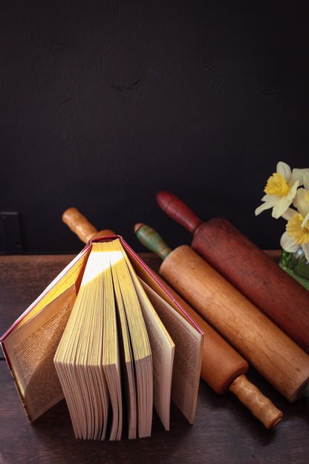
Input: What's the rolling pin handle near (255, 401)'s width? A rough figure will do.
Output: 1 inch
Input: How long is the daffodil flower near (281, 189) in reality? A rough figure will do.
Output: 3 inches
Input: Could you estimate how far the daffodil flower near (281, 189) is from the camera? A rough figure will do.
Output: 31 inches
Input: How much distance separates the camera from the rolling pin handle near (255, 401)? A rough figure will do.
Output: 28 inches
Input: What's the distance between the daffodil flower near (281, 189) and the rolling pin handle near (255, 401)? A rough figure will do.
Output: 12 inches
